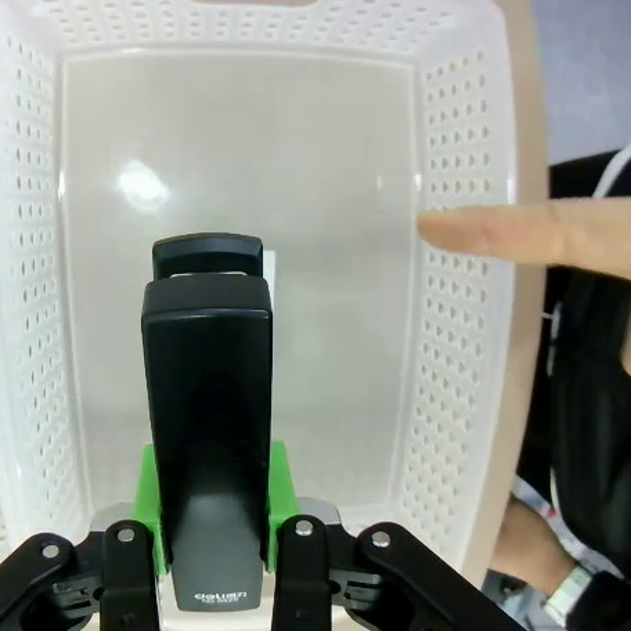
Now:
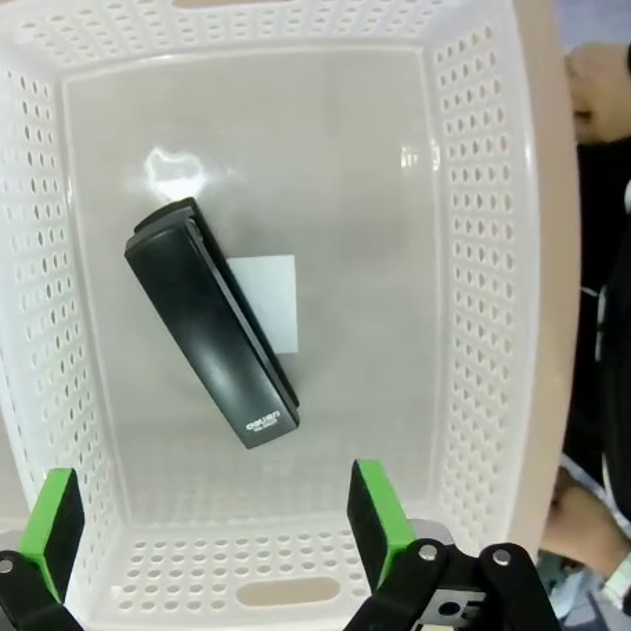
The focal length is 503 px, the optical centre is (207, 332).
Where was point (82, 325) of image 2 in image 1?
[59, 306]
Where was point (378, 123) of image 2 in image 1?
[365, 134]
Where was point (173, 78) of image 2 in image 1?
[174, 70]
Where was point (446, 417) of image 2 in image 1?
[409, 420]
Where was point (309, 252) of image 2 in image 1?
[291, 257]
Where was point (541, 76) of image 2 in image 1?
[521, 105]
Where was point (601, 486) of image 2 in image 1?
[548, 501]
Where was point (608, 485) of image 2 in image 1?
[555, 498]
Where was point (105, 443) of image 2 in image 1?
[72, 428]
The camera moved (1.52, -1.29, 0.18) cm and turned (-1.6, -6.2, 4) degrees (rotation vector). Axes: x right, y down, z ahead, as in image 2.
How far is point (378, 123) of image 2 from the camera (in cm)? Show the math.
Same point in image 1: (365, 134)
Lens distortion: too large to triangulate
Depth ≈ 22.2 cm
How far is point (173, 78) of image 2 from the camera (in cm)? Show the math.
Same point in image 1: (174, 70)
Lens distortion: too large to triangulate
Depth ≈ 22.3 cm
